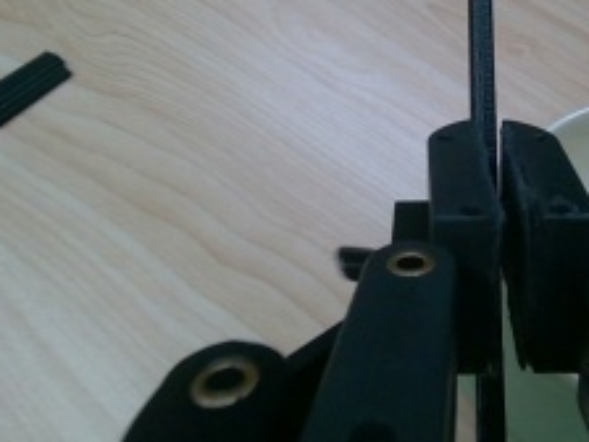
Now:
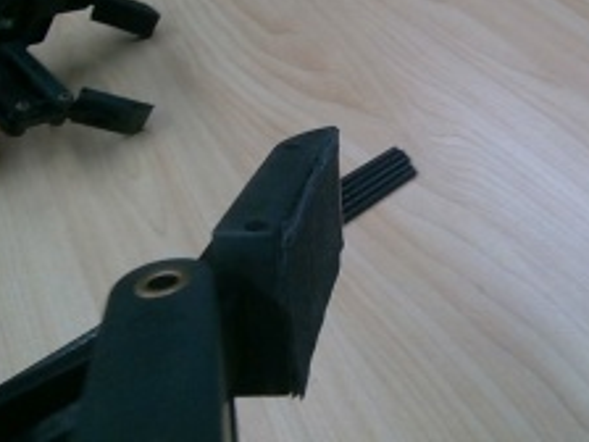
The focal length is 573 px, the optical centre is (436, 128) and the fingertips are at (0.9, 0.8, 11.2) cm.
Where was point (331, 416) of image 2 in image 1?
out of view
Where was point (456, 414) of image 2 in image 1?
[104, 278]
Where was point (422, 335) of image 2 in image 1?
[72, 219]
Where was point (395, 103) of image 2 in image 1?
[50, 9]
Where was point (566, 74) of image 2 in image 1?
out of view
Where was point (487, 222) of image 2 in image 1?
[142, 109]
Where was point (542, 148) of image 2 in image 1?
[200, 35]
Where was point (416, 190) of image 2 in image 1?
[70, 90]
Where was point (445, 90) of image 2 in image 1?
out of view
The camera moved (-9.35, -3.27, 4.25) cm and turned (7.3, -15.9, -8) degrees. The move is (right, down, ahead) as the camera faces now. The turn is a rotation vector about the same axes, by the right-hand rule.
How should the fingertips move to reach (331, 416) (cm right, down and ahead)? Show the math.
In image 1: out of view, so can't triangulate
Depth ~ 23.8 cm
Right of the camera = (x - centre x) * depth / focal length = (331 - 436) * 23.8 / 573 = -4.4 cm
Down from the camera = (y - centre y) * depth / focal length = (416 - 128) * 23.8 / 573 = 12.0 cm
From the fingertips = (right, down, depth) - fingertips = (-4.4, 12.0, 23.8) - (0.9, 0.8, 11.2) = (-5.3, 11.2, 12.6) cm
Is that point where the fingertips would close? no
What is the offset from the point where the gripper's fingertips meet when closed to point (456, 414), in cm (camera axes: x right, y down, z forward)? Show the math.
In image 1: (104, 278)
Lens distortion: small
Without the rotation = (104, 278) rotated by (-7.3, 15.9, 8) degrees = (263, 303)
Disparity in x = 263 - 456 = -193 px
Pixels from centre = 263 - 436 = -173 px
Depth = (focal length * move right - pixels from centre * move ahead) / disparity = (573 * (-9.35) - (-173) * 4.25) / (-193) = (-5357.55 - (-735.25)) / (-193) = -4622.3 / (-193) = 23.9 cm
Right of the camera = (x - centre x) * depth / focal length = (456 - 436) * 23.9 / 573 = 0.8 cm
Down from the camera = (y - centre y) * depth / focal length = (414 - 128) * 23.9 / 573 = 11.9 cm
From the fingertips = (right, down, depth) - fingertips = (0.8, 11.9, 23.9) - (0.9, 0.8, 11.2) = (-0.1, 11.1, 12.7) cm
Is that point where the fingertips would close? no
